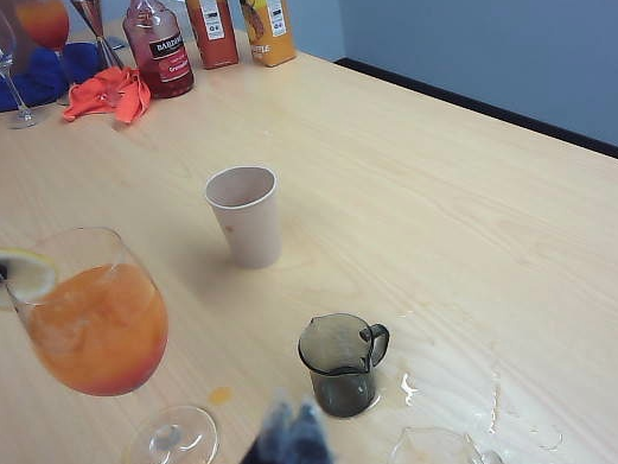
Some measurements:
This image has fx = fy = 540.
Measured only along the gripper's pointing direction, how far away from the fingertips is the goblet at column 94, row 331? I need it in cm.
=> Approximately 16.1 cm.
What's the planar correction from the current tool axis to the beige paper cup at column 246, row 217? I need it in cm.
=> Left 9.7 cm; down 20.5 cm.
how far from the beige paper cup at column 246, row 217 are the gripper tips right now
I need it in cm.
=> Approximately 44.2 cm.
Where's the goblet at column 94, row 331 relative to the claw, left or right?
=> Left.
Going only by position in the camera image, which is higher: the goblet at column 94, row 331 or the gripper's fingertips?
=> The goblet at column 94, row 331.
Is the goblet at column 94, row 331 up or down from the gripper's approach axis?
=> Down.
